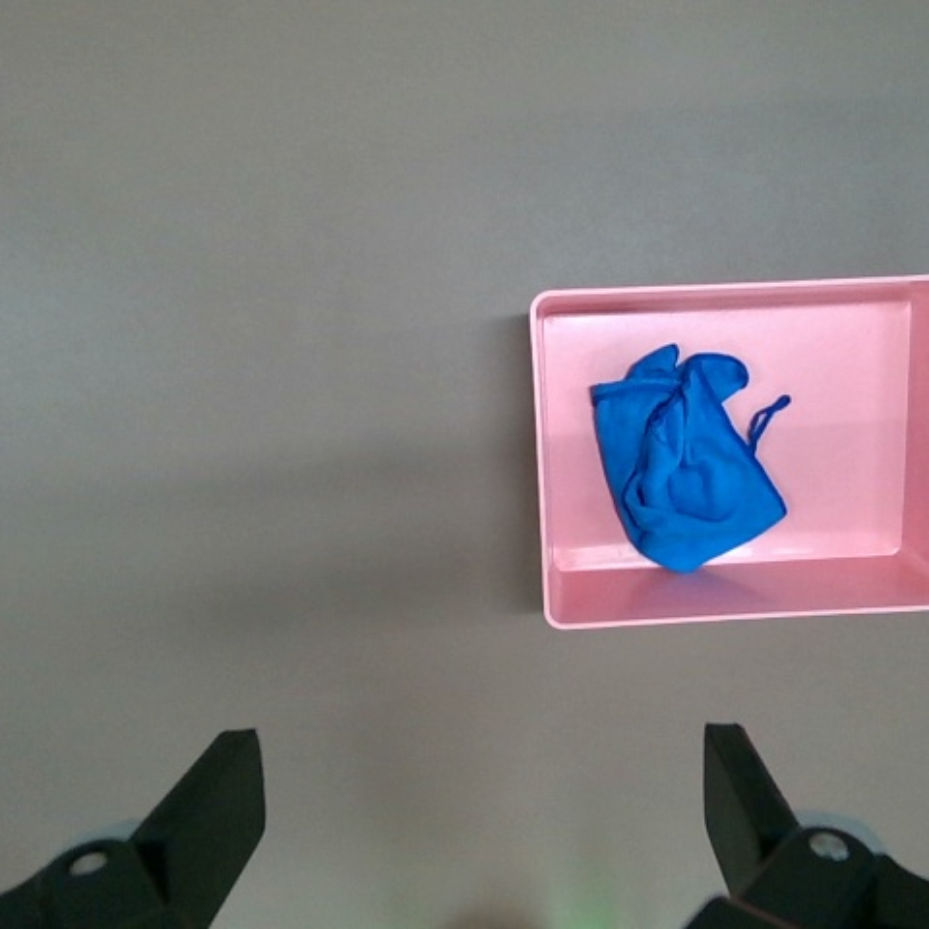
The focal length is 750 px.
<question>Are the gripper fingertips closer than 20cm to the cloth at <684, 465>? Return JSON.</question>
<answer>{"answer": false}</answer>
